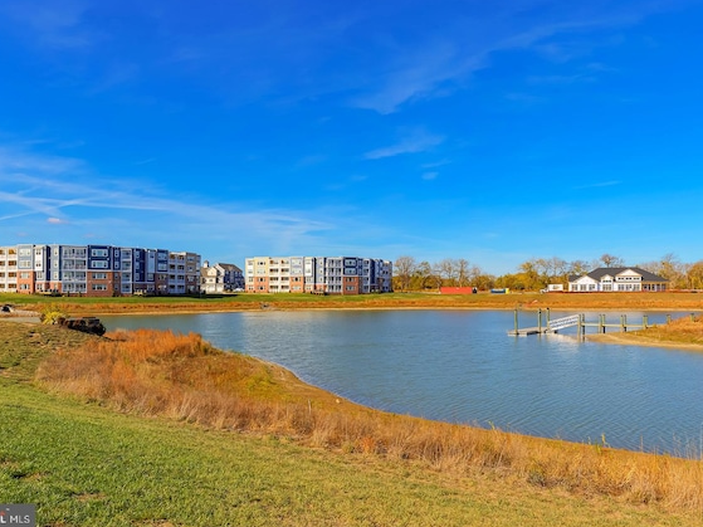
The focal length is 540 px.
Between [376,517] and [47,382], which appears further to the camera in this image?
[47,382]

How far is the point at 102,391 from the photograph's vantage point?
14957 millimetres

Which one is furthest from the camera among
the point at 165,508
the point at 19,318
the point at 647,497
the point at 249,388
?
the point at 19,318

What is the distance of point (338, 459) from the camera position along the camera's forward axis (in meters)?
10.2

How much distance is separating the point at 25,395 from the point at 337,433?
8.32 meters

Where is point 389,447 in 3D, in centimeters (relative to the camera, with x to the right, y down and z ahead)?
(80, 391, 1140)

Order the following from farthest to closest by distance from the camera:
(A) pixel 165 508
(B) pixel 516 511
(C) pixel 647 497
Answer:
(C) pixel 647 497 → (B) pixel 516 511 → (A) pixel 165 508

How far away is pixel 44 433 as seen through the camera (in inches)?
351

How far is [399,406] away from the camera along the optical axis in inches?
798

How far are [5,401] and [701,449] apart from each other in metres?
17.0

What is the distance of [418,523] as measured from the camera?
668cm

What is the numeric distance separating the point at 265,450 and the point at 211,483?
286cm

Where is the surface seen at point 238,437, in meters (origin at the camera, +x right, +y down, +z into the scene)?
(-2.41, 3.70, 11.42)

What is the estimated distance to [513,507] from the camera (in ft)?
25.7

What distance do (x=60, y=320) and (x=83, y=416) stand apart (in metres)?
26.4

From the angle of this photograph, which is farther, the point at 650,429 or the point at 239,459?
the point at 650,429

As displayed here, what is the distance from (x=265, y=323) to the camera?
2477 inches

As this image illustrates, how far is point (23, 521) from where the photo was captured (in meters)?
5.39

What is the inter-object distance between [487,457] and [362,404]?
1007 cm

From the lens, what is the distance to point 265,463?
889 cm

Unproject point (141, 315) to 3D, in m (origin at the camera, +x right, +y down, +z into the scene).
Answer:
(-30.02, 7.40, 76.58)

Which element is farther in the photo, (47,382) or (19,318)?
(19,318)

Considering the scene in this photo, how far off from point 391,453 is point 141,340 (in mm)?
22875
